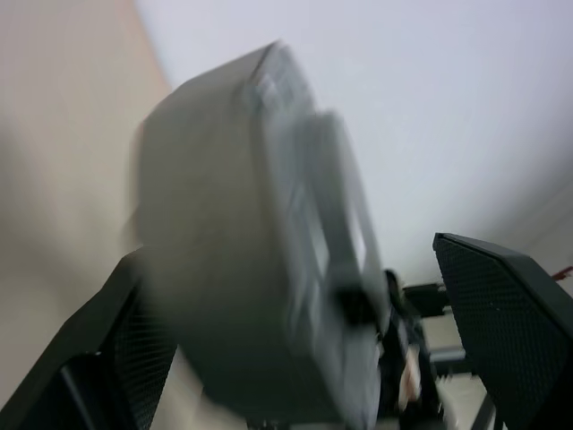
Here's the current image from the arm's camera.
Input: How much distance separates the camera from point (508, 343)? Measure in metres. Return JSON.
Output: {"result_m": 0.070}
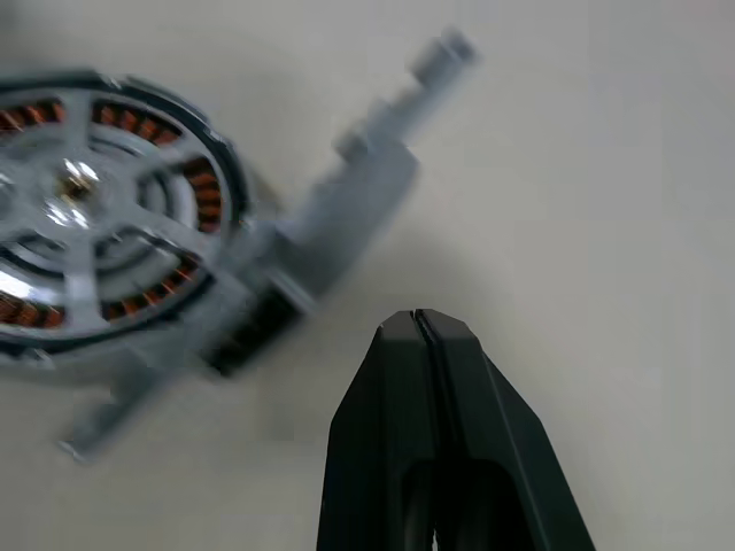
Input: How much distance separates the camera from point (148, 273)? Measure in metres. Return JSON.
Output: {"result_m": 0.112}
